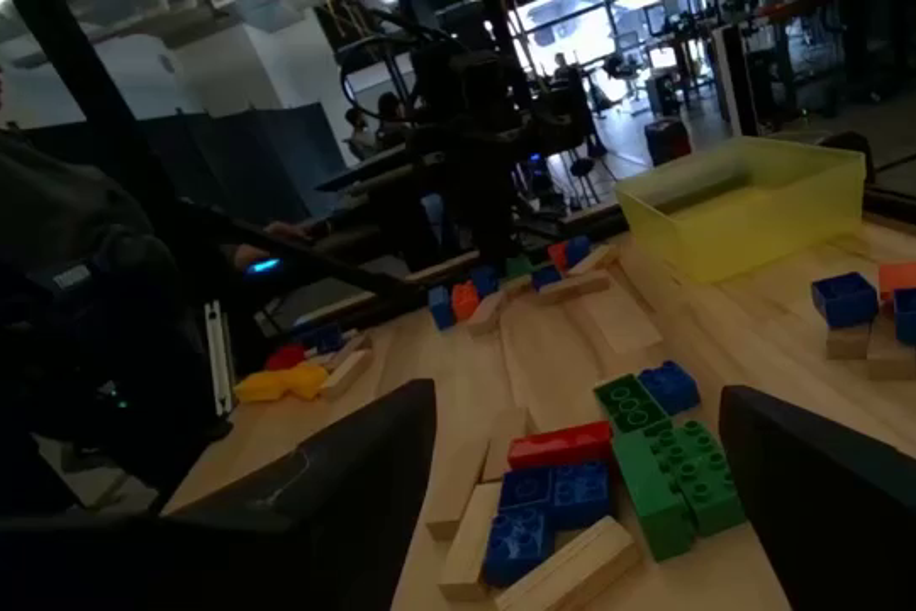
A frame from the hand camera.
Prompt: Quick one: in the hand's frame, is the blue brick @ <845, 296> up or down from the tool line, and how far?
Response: down by 6.3 centimetres

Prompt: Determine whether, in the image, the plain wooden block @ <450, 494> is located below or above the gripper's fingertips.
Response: below

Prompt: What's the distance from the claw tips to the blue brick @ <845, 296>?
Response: 31.8 centimetres

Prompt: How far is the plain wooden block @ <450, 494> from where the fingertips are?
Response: 27.1 centimetres

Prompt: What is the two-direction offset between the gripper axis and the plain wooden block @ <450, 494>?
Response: left by 6.4 centimetres and down by 17.9 centimetres

